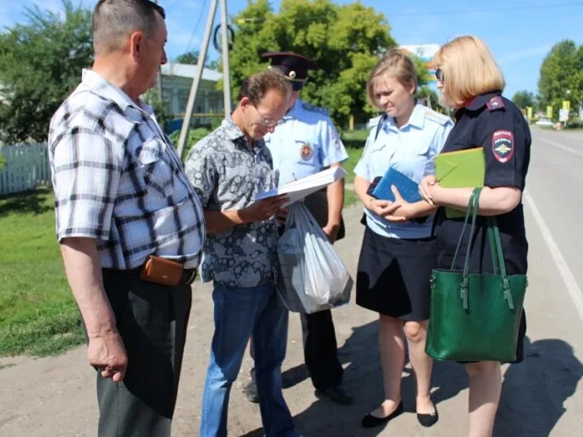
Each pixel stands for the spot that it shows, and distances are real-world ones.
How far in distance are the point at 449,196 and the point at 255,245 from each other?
35.9 inches

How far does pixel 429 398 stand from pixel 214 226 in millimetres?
1691

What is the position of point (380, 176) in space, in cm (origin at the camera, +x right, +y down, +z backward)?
(47, -23, -300)

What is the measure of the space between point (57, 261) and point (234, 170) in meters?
5.76

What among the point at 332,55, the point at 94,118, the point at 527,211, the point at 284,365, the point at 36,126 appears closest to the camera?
the point at 94,118

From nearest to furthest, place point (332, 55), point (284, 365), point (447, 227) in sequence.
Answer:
point (447, 227) → point (284, 365) → point (332, 55)

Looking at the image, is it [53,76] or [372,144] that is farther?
[53,76]

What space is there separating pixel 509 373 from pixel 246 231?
2138 mm

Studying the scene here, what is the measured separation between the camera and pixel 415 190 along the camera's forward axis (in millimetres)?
2803

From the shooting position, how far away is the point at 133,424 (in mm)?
1950

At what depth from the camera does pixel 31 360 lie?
3.99 metres

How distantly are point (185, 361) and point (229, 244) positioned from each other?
1.65 metres

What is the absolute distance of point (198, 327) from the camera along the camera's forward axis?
15.0 ft

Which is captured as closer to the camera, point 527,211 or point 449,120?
point 449,120

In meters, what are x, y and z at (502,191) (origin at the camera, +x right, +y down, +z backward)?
(0.84, -0.11, -2.22)

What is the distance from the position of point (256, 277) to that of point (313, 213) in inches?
38.7

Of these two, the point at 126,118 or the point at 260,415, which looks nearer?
the point at 126,118

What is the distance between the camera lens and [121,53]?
184 cm

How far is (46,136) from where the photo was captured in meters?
17.6

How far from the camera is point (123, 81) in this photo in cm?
187

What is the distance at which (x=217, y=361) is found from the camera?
2.66m

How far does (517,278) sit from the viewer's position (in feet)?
7.51

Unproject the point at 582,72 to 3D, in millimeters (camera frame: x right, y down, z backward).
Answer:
(39834, -19972, -76407)
